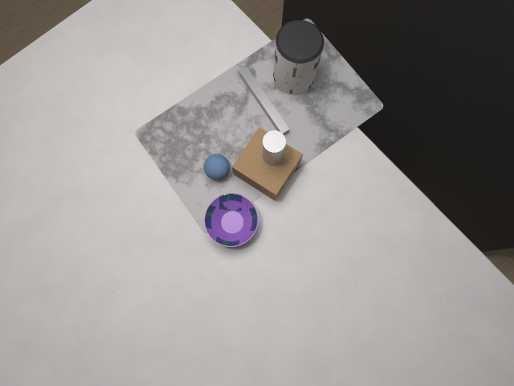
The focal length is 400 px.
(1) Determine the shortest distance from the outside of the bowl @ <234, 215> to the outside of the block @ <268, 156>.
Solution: 2.6 cm.
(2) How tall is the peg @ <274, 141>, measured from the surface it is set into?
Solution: 6.6 cm.
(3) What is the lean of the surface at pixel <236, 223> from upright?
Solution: 90°.
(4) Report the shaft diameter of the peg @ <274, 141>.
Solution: 3.3 cm.
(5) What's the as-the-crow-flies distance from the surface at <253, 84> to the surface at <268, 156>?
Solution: 17.1 cm.
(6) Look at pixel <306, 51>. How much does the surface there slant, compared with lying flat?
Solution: 0°.
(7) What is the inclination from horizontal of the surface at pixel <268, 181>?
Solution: 0°.
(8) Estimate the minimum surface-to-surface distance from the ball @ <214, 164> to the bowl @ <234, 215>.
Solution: 2.9 cm.
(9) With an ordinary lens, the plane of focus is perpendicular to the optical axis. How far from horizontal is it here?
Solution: 13°.
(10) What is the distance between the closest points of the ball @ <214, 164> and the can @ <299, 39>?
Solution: 16.1 cm.
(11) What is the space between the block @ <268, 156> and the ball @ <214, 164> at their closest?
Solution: 0.6 cm.
